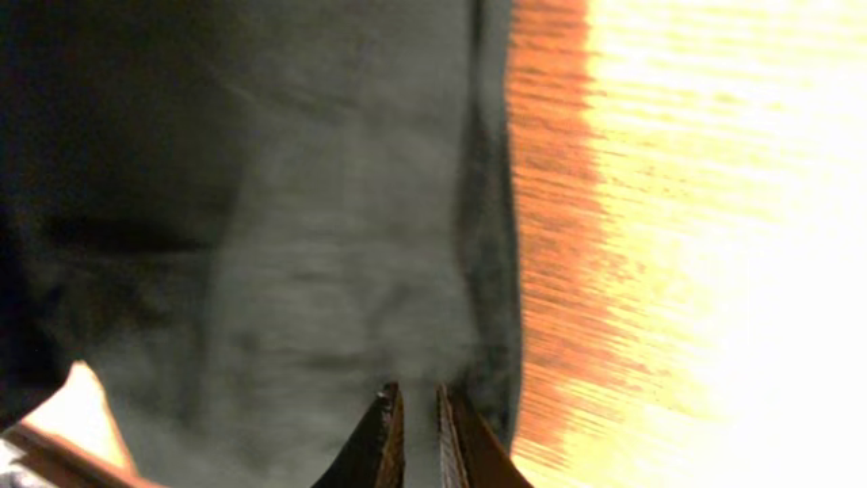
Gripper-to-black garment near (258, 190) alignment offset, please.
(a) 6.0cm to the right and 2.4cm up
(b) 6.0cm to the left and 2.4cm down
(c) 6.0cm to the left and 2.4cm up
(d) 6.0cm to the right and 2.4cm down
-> c
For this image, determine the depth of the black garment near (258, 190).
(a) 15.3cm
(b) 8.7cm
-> a
